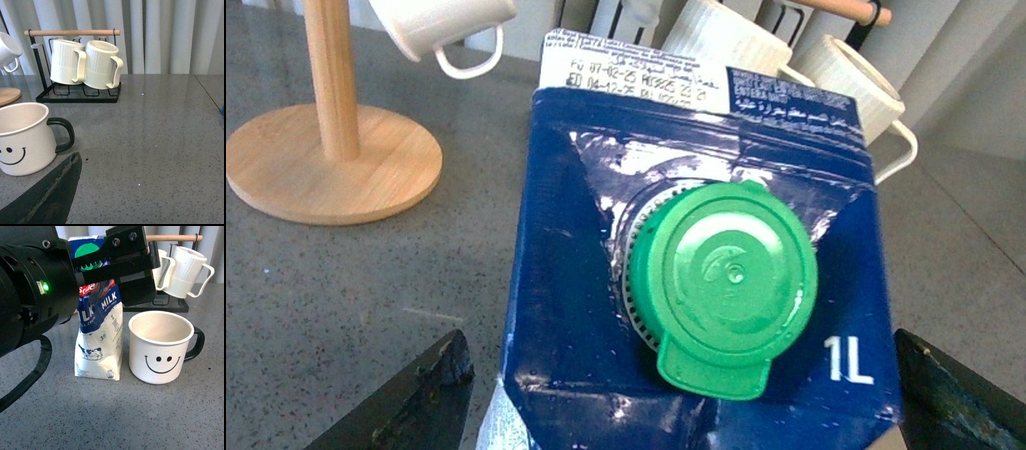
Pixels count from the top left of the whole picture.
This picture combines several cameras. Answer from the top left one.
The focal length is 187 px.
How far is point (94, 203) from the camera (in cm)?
24.8
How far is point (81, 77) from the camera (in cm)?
45.0
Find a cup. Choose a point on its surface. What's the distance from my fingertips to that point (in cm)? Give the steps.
Where the fingertips would meet: pixel (150, 155), depth ≈ 10.0 cm
Cup: pixel (18, 137), depth ≈ 24.8 cm
Ahead = object depth - fingertip depth = 24.8 - 10.0 = 14.8 cm
Right of the fingertips ≈ -16.6 cm
Down from the fingertips ≈ 0.9 cm
Distance = sqrt(ahead^2 + right^2 + down^2) = sqrt(14.8^2 + (-16.6)^2 + 0.9^2) = 22.3 cm
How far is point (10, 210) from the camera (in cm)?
6.0
